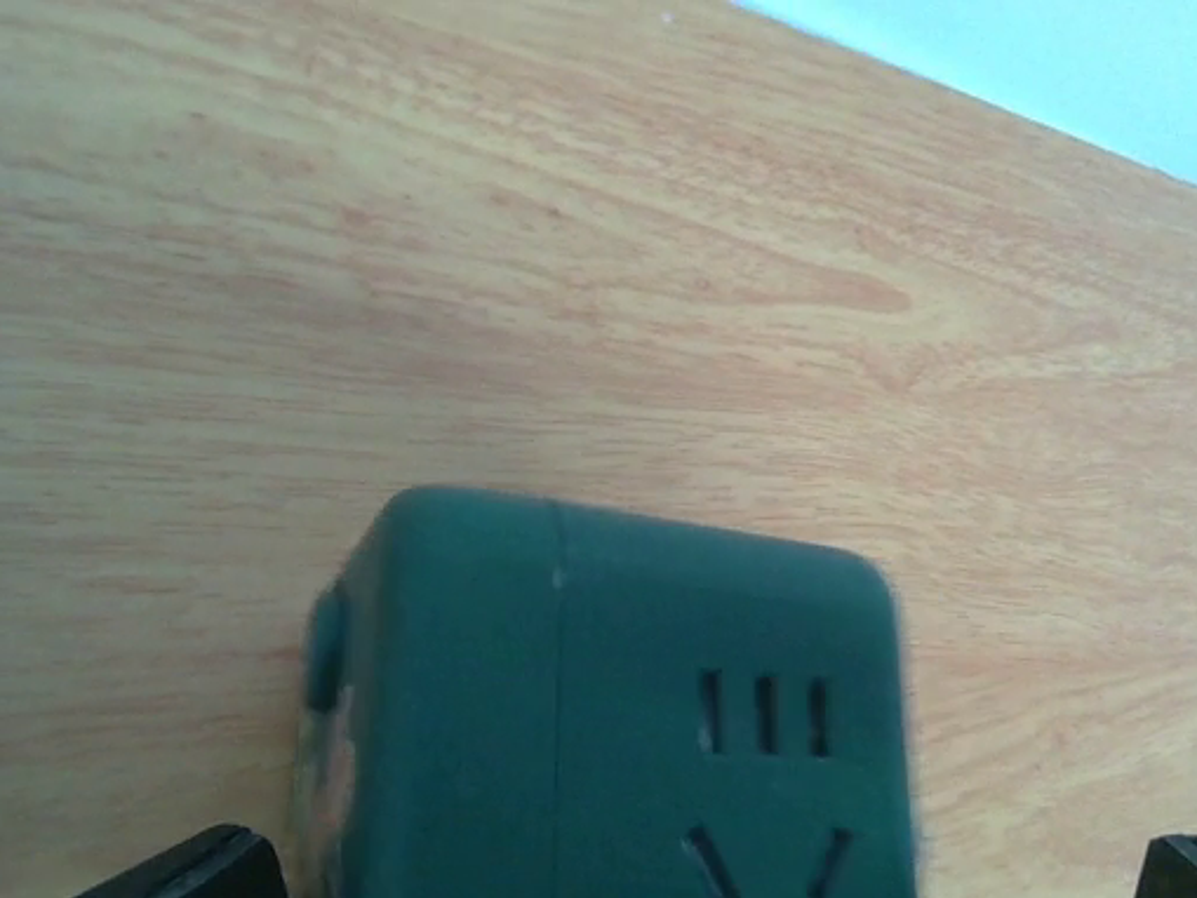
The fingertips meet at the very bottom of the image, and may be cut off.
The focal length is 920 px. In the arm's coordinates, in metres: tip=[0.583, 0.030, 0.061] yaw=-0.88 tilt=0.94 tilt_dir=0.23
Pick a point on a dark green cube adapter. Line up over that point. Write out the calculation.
Dark green cube adapter: pixel (622, 802)
Spot straight below the gripper: (711, 883)
Offset right in the image: about -0.017 m
Offset up in the image: about 0.006 m
Image right, in the arm's axes = (cos(yaw), sin(yaw)) = (cos(-0.88), sin(-0.88)) = (0.637, -0.771)
Image up, in the arm's axes = (-sin(yaw), cos(yaw)) = (0.771, 0.637)
Move = offset right * image right + offset up * image up = -0.017 * (0.637, -0.771) + 0.006 * (0.771, 0.637) = (-0.006, 0.017) m
Goal = tip + move = (0.583, 0.030) + (-0.006, 0.017) = (0.577, 0.047) m
Distance to move = sqrt((-0.006)^2 + 0.017^2) = 0.018 m
Lined up to begin with (within 0.02 m)? 0.018 < 0.02, so yes
